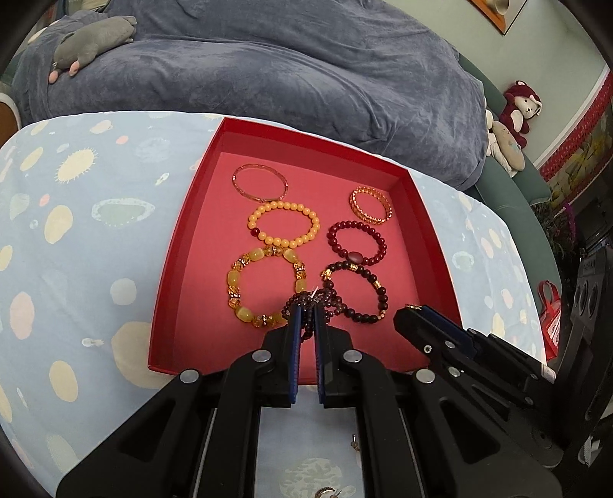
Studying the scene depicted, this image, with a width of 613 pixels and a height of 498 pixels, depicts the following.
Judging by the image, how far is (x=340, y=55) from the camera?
2.546 ft

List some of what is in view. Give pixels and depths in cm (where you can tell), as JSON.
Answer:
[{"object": "big yellow stone bracelet", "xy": [264, 287]}, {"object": "multi-strand dark purple bead bracelet", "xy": [306, 302]}, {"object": "red bead bracelet", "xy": [356, 243]}, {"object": "thin rose bangle", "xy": [260, 188]}, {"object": "yellow bead bracelet", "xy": [283, 226]}, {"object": "red tray", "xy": [184, 238], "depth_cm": 15.7}]

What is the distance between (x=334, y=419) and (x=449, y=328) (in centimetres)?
11.1

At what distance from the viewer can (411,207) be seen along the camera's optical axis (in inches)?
10.64

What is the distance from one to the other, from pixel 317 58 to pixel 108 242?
3.436 ft

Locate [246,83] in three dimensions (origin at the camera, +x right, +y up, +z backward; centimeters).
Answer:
(-17.8, 49.2, -55.8)

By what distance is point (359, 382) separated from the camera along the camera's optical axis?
67mm

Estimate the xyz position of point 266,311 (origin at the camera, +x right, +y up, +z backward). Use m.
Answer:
(-0.031, -0.049, -0.178)

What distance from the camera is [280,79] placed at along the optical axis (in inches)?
22.91

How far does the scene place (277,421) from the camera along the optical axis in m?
0.136

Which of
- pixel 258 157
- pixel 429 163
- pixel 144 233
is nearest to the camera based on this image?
pixel 144 233

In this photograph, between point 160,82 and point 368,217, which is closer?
point 368,217

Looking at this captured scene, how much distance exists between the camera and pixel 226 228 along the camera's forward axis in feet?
0.667

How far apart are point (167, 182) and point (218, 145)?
0.220 feet

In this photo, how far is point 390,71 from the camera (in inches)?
32.57

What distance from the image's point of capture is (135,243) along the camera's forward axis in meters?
0.165

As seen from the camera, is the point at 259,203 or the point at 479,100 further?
the point at 479,100

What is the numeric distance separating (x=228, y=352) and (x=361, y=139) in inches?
31.49
